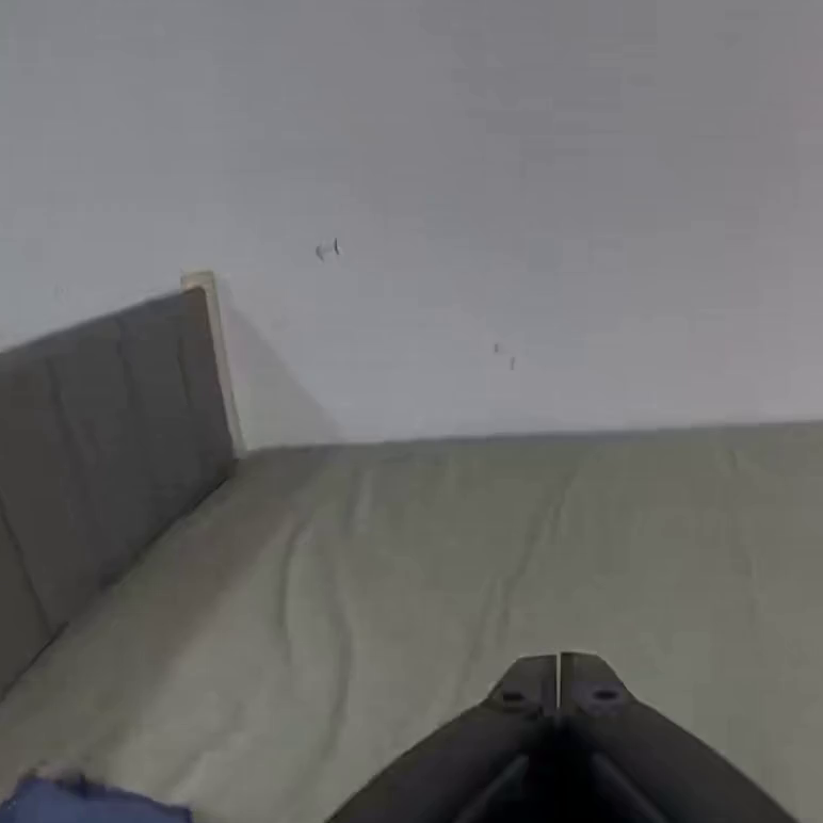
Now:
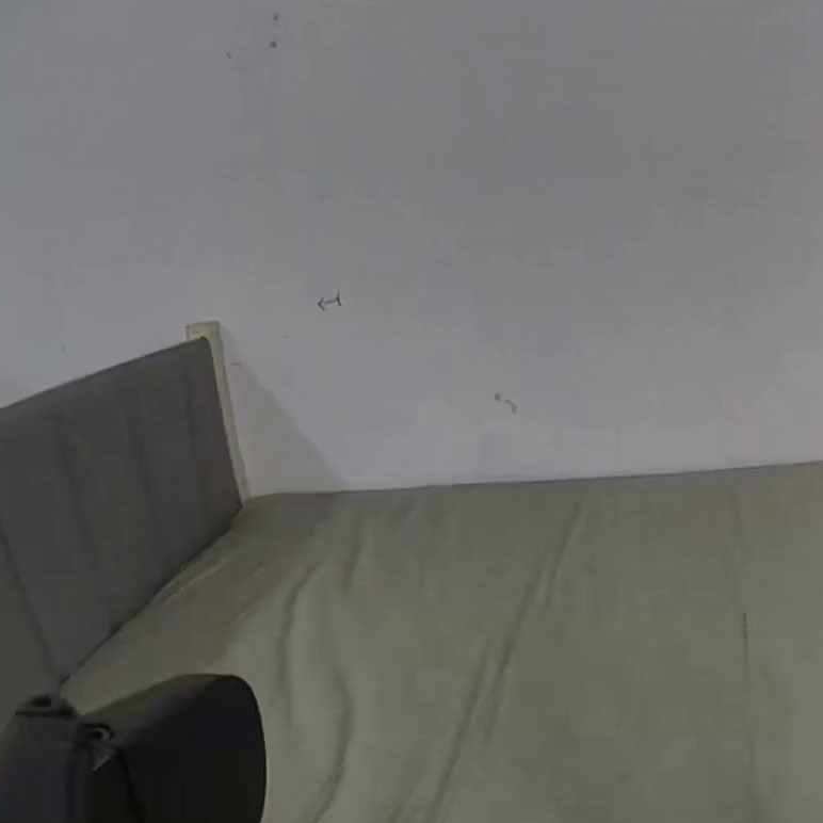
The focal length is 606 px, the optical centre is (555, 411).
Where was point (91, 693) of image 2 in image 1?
[83, 647]
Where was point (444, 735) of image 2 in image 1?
[445, 681]
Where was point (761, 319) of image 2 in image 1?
[763, 276]
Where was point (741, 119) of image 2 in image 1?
[747, 77]
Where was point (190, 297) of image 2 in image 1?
[184, 246]
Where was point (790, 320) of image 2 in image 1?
[792, 278]
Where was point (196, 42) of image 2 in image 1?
out of view
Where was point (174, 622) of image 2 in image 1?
[168, 572]
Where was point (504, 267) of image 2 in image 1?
[506, 217]
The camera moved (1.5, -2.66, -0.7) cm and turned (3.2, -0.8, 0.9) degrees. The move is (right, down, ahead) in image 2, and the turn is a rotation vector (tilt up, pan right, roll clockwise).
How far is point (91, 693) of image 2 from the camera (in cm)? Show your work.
In image 1: (83, 647)
Lens distortion: too large to triangulate
Depth by eye: about 55.1 cm
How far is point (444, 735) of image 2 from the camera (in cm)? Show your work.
In image 1: (445, 681)
Lens distortion: too large to triangulate
Depth by eye: about 54.3 cm
